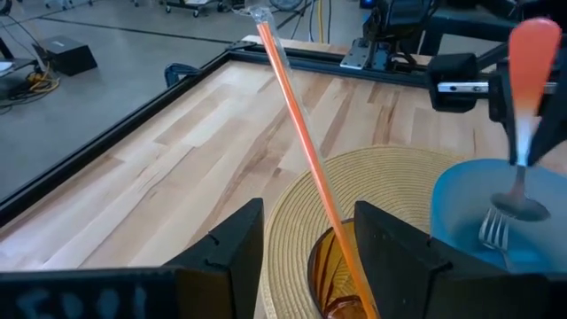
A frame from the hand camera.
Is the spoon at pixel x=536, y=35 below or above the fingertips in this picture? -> above
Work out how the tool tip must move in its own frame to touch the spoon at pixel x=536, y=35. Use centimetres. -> 17.8 right; 7.2 up; 13.7 forward
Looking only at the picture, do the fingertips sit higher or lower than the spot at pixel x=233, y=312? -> higher
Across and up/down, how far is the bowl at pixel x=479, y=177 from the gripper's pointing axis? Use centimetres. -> 21.5 right; 7.5 down
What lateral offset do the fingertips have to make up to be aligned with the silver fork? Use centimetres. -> 23.7 right
